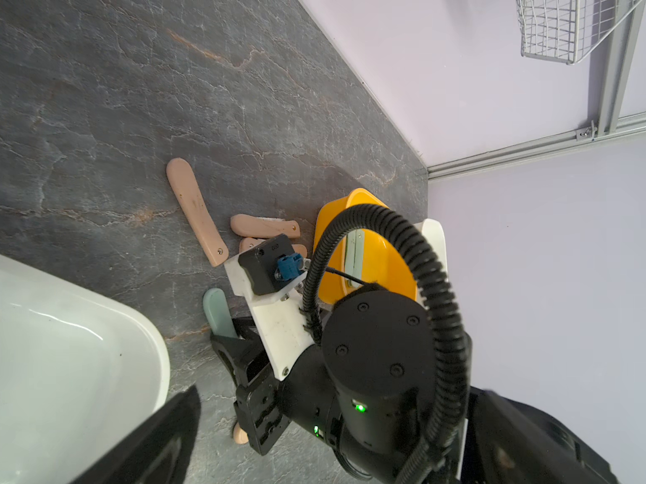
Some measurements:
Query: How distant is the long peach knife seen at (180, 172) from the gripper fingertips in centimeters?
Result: roughly 24.1cm
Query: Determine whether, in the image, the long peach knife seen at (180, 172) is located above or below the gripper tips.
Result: above
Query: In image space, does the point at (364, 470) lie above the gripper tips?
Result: no
